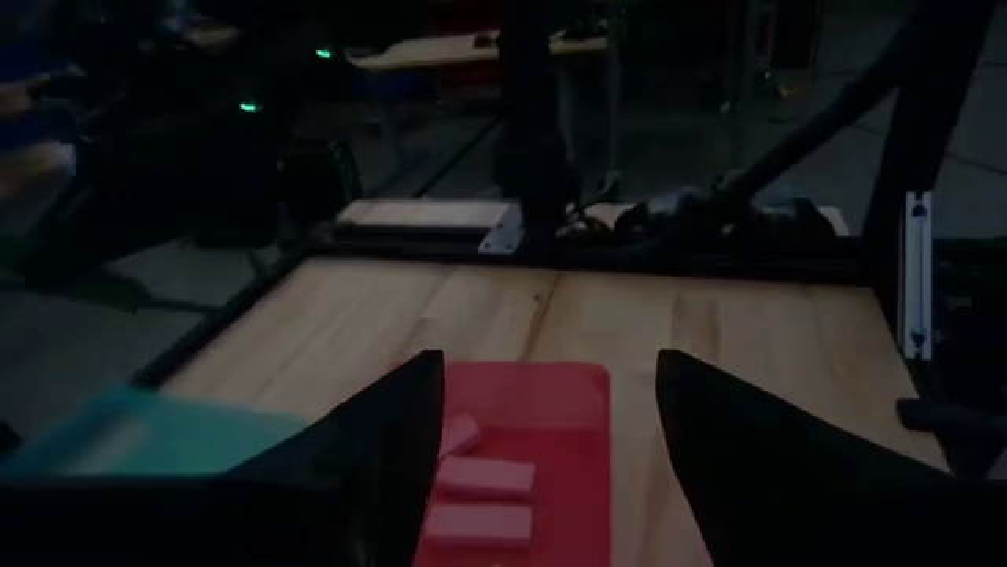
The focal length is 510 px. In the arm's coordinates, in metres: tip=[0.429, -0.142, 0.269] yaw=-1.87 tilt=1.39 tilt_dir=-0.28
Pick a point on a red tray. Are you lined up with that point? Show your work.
Red tray: at (568, 457)
Going straight down, the gripper lands: below the image
Error right in the image ≈ 0.016 m
Error up in the image ≈ 0.202 m
Image right, in the arm's axes = (cos(yaw), sin(yaw)) = (cos(-1.87), sin(-1.87)) = (-0.295, -0.956)
Image up, in the arm's axes = (-sin(yaw), cos(yaw)) = (0.956, -0.295)
Move = error right × image right + error up × image up = 0.016 × (-0.295, -0.956) + 0.202 × (0.956, -0.295) = (0.188, -0.075) m
New position = tip + move = (0.429, -0.142) + (0.188, -0.075) = (0.617, -0.217) m
Length of the move = √(0.188² + (-0.075)²) = 0.202 m
Lined up (within 0.02 m)? 0.202 ≥ 0.02, so no
